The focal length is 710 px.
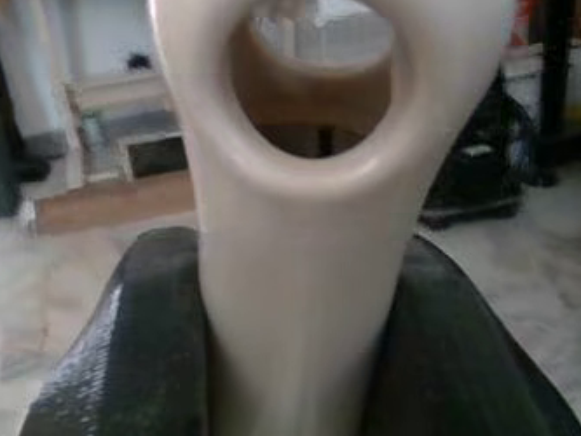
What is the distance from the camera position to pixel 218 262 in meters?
0.070

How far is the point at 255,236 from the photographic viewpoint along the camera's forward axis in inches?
2.58

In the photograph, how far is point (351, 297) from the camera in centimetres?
7.1

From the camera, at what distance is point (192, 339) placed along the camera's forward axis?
0.223 ft

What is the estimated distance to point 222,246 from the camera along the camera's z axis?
0.226 feet

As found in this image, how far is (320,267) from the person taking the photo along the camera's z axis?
6.6cm

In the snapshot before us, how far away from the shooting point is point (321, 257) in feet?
0.214

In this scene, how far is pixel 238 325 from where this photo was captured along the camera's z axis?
0.072 metres

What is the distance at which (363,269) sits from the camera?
0.070 meters
